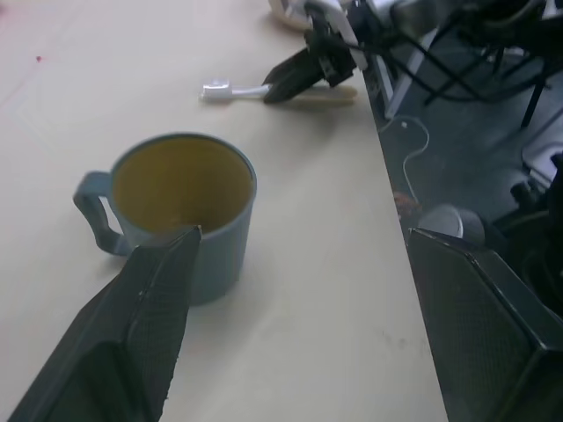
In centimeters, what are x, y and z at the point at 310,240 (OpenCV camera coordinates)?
(2.4, 2.3, 29.0)

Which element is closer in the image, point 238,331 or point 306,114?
point 238,331

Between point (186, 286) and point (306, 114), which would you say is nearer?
point (186, 286)

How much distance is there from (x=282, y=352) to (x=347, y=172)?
0.19 m

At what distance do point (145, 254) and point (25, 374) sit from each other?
0.21m

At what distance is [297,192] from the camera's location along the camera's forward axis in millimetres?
321

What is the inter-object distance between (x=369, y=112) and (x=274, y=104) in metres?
0.11

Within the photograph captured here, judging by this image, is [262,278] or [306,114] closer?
[262,278]

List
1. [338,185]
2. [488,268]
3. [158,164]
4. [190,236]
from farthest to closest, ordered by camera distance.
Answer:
1. [338,185]
2. [158,164]
3. [190,236]
4. [488,268]

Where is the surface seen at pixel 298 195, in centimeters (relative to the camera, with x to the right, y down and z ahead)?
(1.6, -1.5, 32.0)

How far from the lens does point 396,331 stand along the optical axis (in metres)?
0.25

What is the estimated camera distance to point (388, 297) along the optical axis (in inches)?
10.49

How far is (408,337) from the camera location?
0.818 feet

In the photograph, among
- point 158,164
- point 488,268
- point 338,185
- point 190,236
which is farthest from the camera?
point 338,185

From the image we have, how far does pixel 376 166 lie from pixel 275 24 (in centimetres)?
29.4

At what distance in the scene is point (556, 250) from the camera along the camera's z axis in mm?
326

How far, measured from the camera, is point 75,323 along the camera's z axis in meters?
0.06

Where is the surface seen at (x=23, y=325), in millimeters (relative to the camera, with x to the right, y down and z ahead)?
(-170, 75, 225)

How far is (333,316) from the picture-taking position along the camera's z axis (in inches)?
9.90

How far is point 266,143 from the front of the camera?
357 mm

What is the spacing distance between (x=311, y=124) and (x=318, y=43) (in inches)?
3.20

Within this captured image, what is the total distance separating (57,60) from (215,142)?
32.6 centimetres

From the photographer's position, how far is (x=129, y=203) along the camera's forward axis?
0.682 ft
